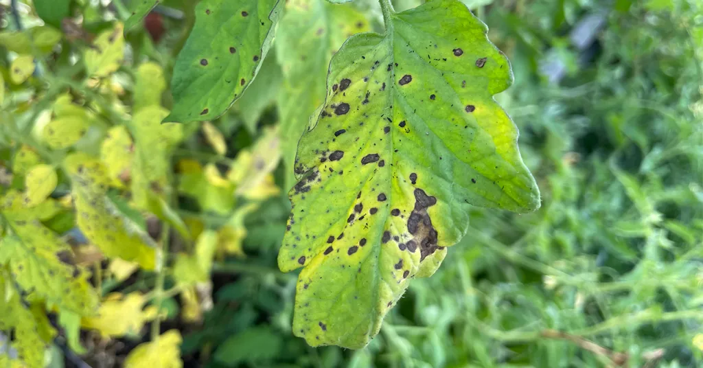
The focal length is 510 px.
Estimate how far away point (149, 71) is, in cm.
18.8
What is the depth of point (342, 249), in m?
0.121
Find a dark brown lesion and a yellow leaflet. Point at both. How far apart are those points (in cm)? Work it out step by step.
Dark brown lesion: at (421, 225), depth ≈ 12.1 cm
Yellow leaflet: at (106, 214), depth ≈ 18.0 cm
Difference across the image ≈ 10.2 cm
Depth difference = 18.0 - 12.1 = 5.9 cm
Total distance = sqrt(difference across the image^2 + depth difference^2) = sqrt(10.2^2 + 5.9^2) = 11.8 cm
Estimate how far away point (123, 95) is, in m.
0.243
